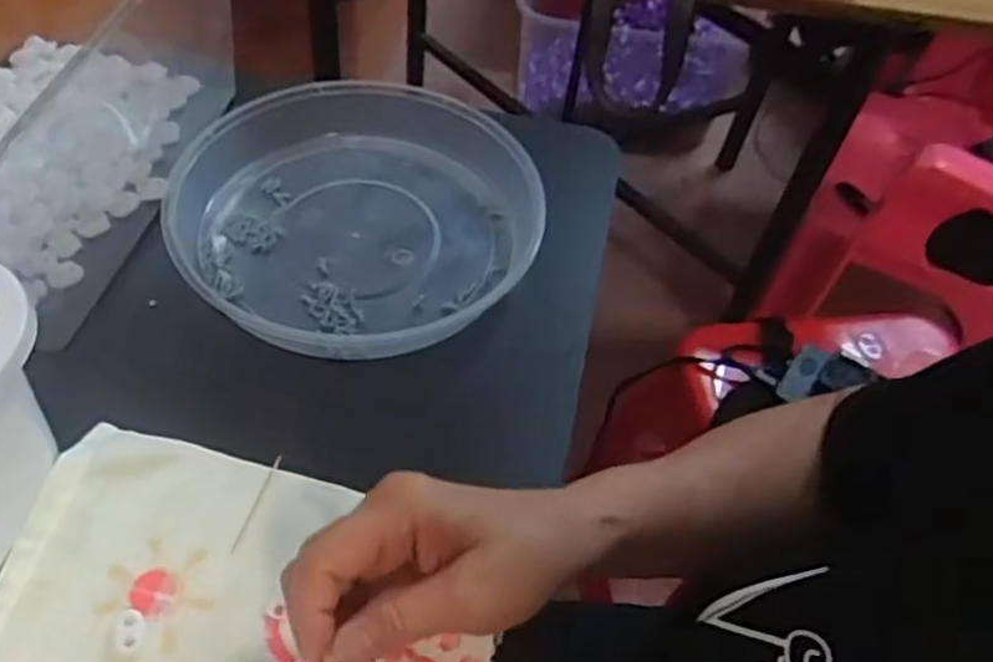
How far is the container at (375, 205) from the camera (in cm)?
53.8
